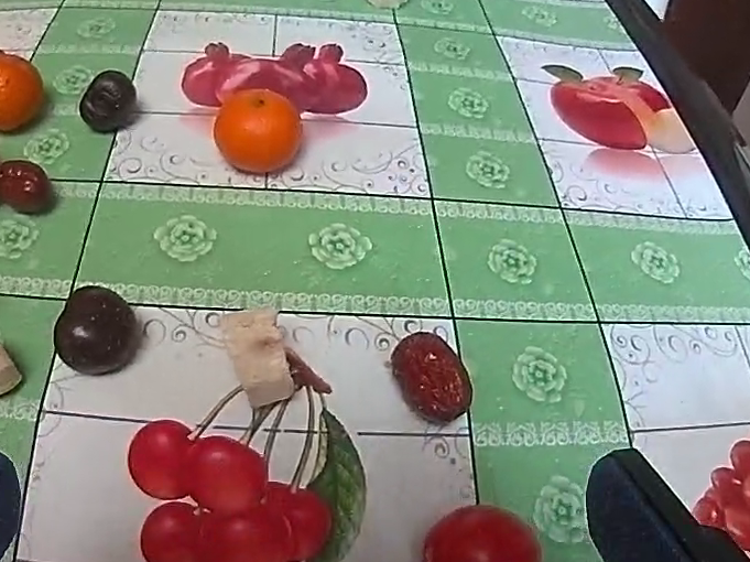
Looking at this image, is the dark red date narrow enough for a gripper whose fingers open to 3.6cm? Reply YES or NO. YES.
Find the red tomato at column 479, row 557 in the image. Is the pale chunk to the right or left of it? Left.
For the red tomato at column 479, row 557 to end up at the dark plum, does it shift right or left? Left.
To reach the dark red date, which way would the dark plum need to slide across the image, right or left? Right.
